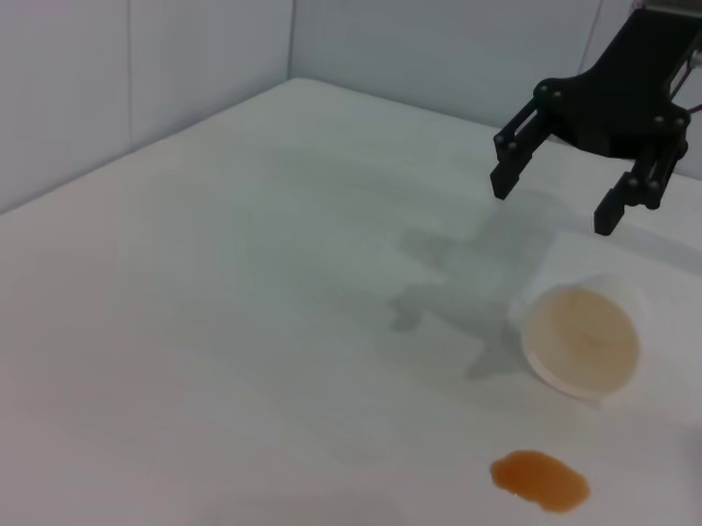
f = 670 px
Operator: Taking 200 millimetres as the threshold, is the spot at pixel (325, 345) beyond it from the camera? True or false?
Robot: true
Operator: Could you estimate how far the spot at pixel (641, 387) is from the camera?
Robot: approx. 454 millimetres
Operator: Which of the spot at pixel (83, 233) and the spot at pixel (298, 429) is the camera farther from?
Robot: the spot at pixel (83, 233)
